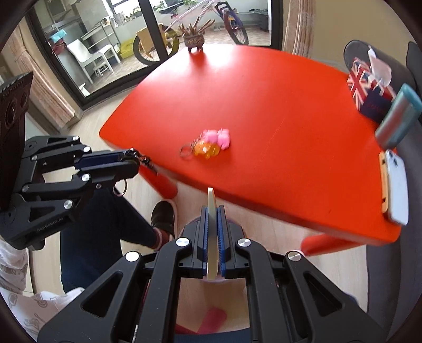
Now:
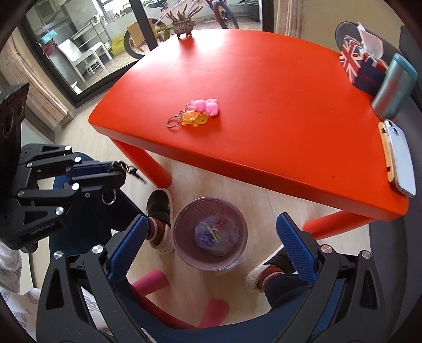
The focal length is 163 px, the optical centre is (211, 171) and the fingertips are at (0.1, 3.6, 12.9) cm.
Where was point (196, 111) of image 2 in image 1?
[208, 142]
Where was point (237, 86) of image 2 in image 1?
[247, 114]
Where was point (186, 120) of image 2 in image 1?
[198, 151]
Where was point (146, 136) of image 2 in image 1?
[158, 161]
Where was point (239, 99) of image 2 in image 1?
[249, 129]
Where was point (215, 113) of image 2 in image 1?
[226, 146]
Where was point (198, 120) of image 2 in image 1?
[210, 152]
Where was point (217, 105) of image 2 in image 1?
[228, 137]
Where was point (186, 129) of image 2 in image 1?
[198, 159]
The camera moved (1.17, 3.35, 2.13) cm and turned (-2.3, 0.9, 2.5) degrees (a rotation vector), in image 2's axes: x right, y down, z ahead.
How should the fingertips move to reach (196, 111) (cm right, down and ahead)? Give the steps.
Match in image 1: (208, 142)
Lens distortion: too large to triangulate
Depth ~ 22.6 cm
Right of the camera ~ -2.2 cm
Down from the camera ~ -8.8 cm
Offset = (right, down, depth) - fingertips = (-2.2, -8.8, 22.6) - (0.1, 3.6, 12.9) = (-2.3, -12.4, 9.7) cm
Between the fingers? no
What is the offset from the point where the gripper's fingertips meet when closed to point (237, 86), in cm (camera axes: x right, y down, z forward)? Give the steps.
Match in image 1: (247, 114)
Lens distortion: too large to triangulate
Depth ~ 25.8 cm
Right of the camera ~ 4.7 cm
Down from the camera ~ -15.1 cm
Offset = (right, down, depth) - fingertips = (4.7, -15.1, 25.8) - (0.1, 3.6, 12.9) = (4.6, -18.7, 12.9) cm
Between the fingers? no
